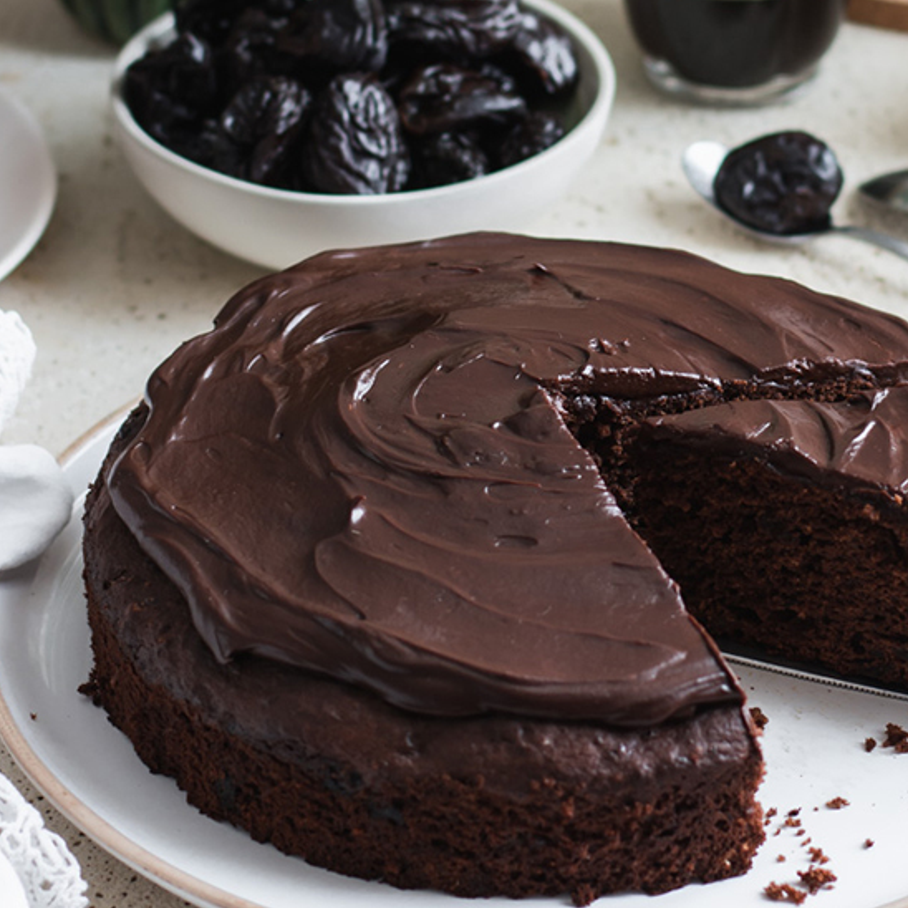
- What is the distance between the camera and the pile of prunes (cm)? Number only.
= 70.5
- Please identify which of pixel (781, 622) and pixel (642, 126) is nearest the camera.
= pixel (781, 622)
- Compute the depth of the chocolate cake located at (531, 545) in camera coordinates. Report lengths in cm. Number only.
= 56.3
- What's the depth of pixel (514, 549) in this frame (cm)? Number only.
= 56.2
